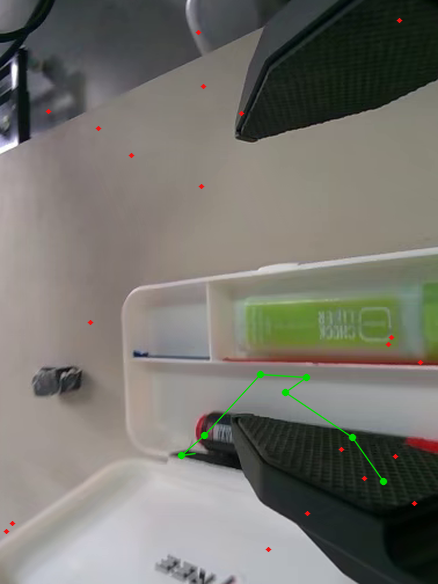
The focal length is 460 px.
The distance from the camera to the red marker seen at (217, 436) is 0.20 m.
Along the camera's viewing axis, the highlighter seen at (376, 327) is 0.17 m out.
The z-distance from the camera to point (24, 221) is 0.38 m.
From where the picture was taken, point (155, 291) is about 0.26 m away.
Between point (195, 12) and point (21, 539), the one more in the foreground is point (21, 539).
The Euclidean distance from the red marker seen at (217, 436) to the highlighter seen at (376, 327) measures 0.08 m.
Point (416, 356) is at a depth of 0.16 m.
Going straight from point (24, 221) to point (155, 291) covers 0.18 m.
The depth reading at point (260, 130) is 0.10 m.
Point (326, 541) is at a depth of 0.06 m.
